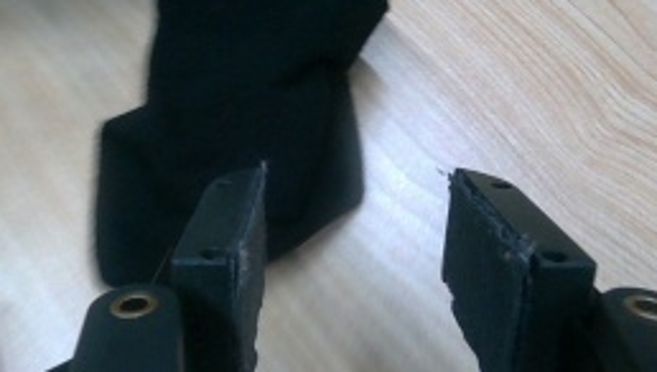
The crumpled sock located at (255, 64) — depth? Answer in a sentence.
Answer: The distance from the camera to the crumpled sock located at (255, 64) is 173 millimeters.
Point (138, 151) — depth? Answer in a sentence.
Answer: The distance from the camera to point (138, 151) is 163 millimeters.
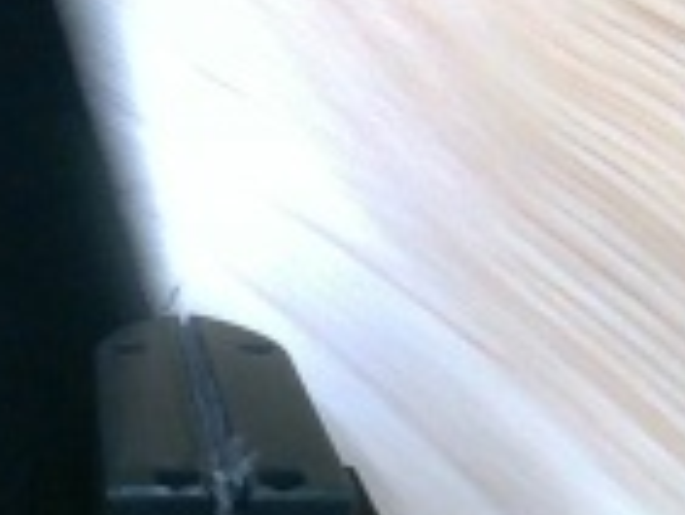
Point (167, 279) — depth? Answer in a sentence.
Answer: The distance from the camera to point (167, 279) is 109 millimeters.
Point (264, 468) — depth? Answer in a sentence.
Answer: The distance from the camera to point (264, 468) is 79 millimeters.
